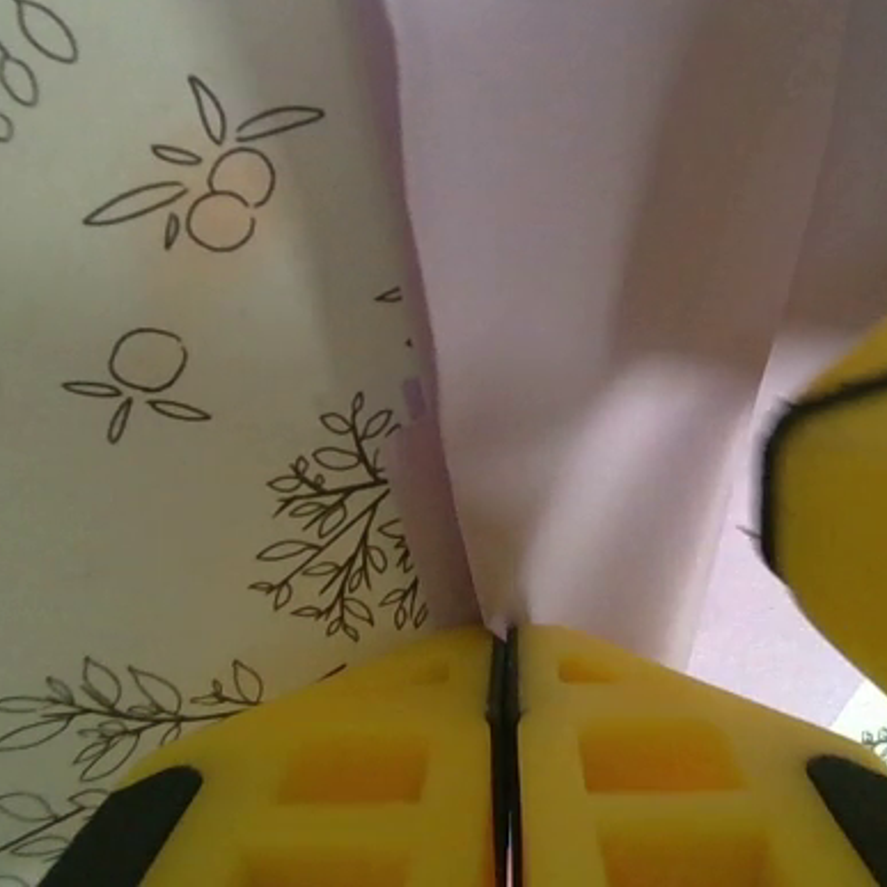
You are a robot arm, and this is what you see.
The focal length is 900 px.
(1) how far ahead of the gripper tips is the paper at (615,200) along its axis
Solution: 0.4 in.
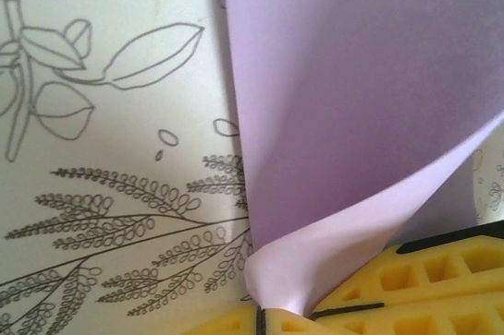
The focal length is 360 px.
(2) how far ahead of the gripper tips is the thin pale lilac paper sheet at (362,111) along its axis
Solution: 0.6 in.
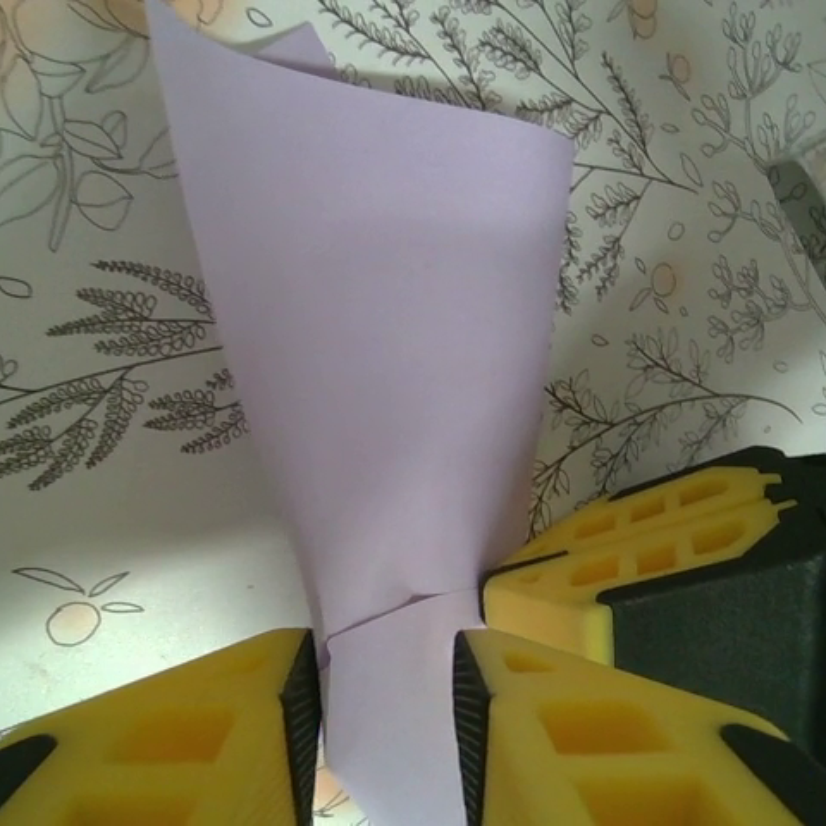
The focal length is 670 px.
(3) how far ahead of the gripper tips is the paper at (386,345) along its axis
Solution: 2.3 in.
